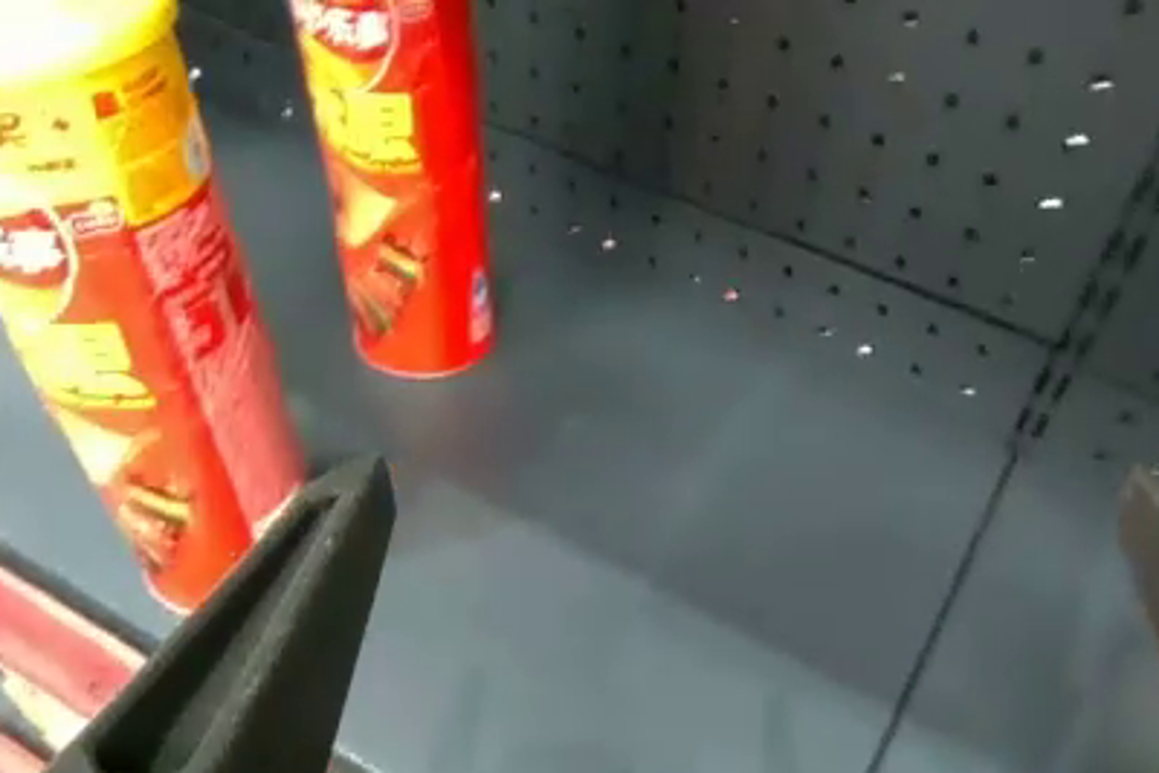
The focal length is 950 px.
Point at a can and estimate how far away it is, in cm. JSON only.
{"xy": [386, 47], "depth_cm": 34.9}
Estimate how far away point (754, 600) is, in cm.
38.7
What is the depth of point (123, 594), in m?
0.37
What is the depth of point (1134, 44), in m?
0.39
